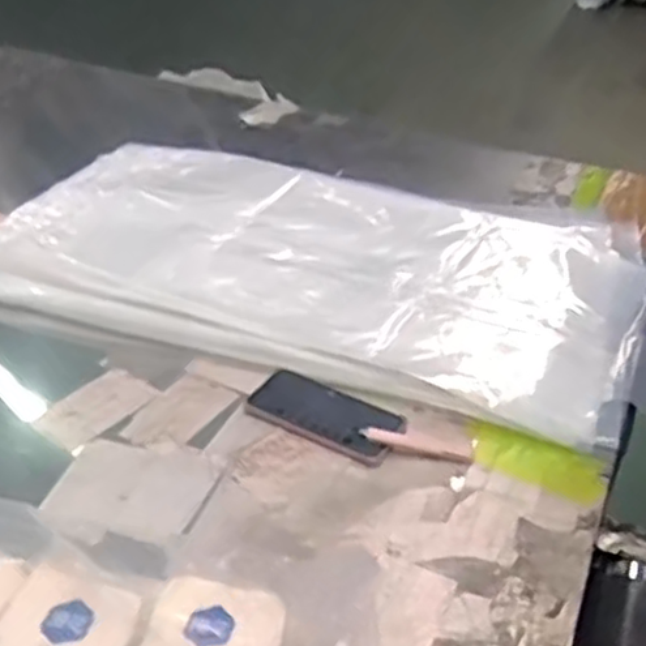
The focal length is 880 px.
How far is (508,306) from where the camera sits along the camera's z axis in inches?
43.33

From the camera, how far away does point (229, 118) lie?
155.7cm

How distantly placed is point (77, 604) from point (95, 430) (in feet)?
1.19

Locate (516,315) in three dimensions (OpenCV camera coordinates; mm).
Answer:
(239, -10, 1086)

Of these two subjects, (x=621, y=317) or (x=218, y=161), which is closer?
(x=621, y=317)

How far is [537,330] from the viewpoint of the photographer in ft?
3.47

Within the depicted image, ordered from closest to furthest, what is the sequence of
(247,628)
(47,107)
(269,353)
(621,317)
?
(247,628) → (269,353) → (621,317) → (47,107)

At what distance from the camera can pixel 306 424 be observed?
92.0 cm

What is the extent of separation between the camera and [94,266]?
113.5 centimetres

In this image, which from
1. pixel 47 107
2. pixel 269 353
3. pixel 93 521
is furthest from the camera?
pixel 47 107

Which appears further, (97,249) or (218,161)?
(218,161)

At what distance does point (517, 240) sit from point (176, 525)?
2.150 feet

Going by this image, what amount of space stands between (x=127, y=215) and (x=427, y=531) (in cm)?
67.0

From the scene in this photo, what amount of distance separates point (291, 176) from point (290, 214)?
7.7 cm

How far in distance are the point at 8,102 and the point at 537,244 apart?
39.74 inches

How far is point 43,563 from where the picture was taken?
618mm

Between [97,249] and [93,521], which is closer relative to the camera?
[93,521]

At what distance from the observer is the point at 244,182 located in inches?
50.57

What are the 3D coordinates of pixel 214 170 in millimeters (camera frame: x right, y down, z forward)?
(-162, -228, 1326)

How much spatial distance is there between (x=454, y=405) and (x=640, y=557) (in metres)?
0.24

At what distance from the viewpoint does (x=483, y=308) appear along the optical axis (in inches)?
42.85

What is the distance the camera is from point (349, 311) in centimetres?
108.3

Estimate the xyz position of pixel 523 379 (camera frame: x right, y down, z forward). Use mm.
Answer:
(223, 62, 971)
